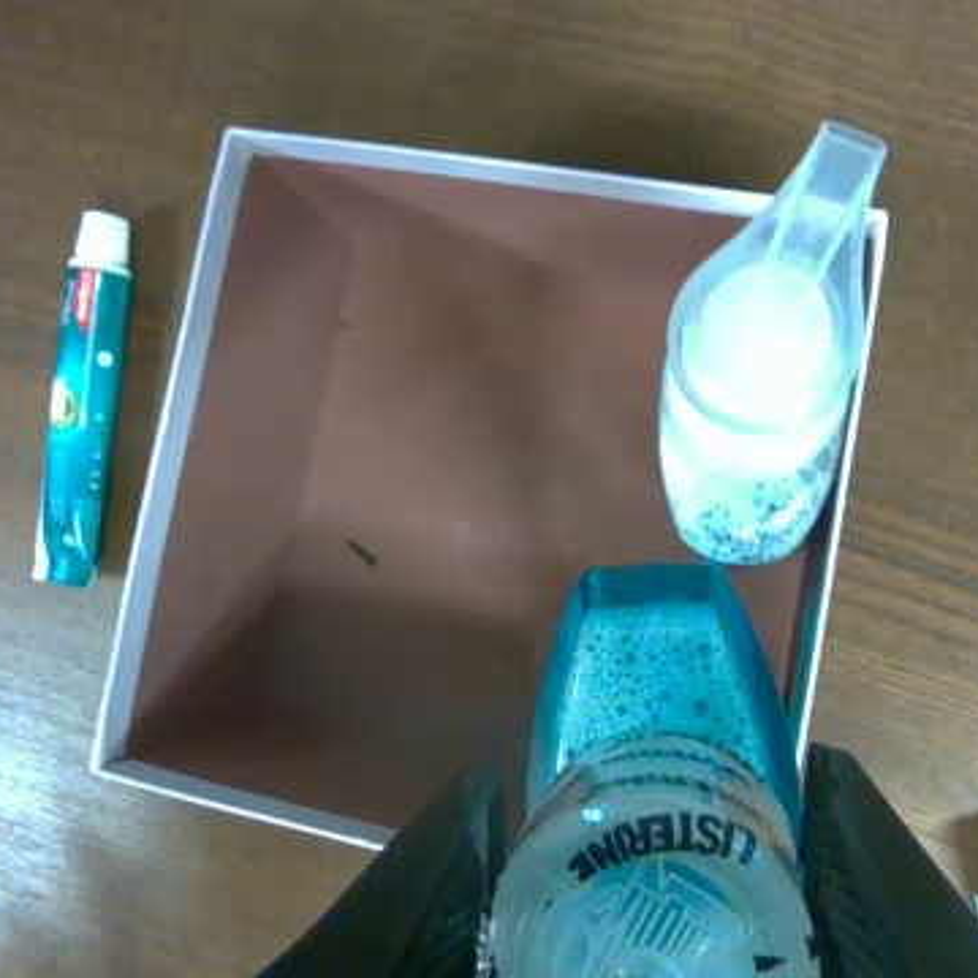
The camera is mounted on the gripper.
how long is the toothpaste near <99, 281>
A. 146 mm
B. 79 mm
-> A
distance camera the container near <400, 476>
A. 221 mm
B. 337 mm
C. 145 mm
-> B
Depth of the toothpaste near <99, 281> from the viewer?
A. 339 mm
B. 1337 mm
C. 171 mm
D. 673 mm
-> A
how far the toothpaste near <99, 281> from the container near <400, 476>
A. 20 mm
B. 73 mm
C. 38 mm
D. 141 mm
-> D
